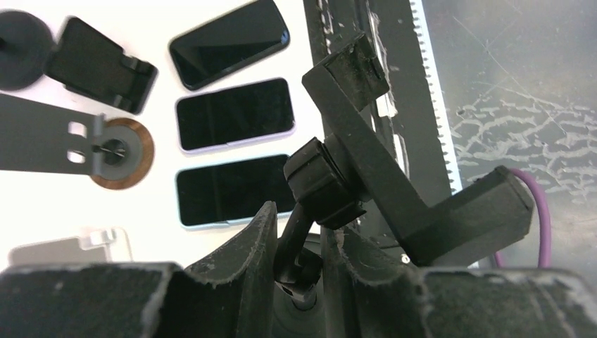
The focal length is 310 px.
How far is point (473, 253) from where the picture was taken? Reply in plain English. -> It's about 8.0 centimeters away.
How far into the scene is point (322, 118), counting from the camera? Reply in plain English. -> Approximately 37.7 centimeters.
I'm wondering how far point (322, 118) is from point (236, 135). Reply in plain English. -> 10.7 centimeters
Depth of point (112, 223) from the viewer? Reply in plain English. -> Around 38.1 centimeters.
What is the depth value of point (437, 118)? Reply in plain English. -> Around 36.4 centimeters.
